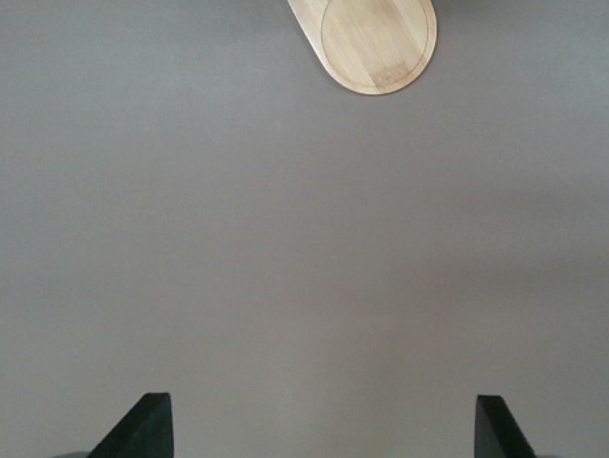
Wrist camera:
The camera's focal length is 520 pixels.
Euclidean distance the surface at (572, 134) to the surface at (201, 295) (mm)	490
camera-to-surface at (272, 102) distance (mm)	604
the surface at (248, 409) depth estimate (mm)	687
